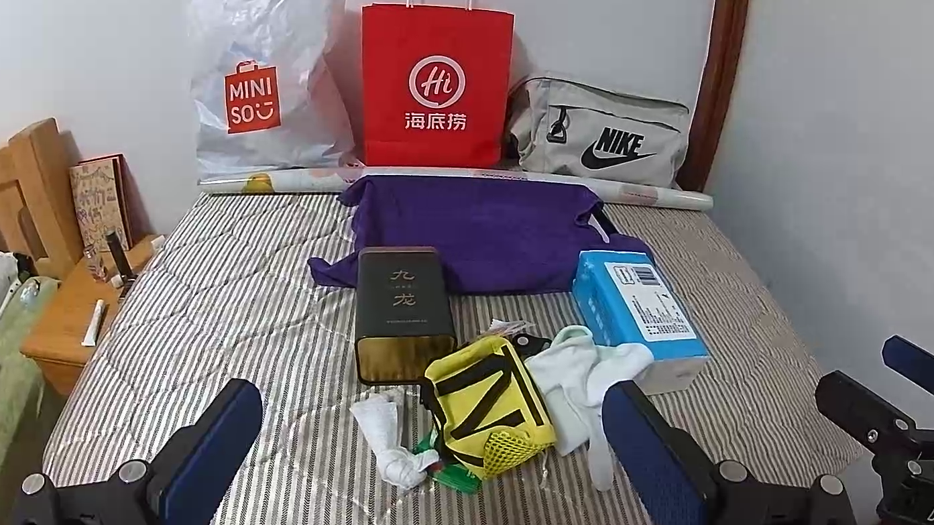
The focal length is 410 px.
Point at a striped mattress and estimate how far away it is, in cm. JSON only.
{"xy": [228, 301], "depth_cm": 41.1}
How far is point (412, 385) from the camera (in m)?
0.348
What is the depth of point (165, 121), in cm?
66.3
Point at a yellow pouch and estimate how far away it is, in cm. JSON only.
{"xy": [493, 422], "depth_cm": 26.9}
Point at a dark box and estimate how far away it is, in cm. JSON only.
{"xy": [403, 310], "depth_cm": 33.1}
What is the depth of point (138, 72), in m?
0.590
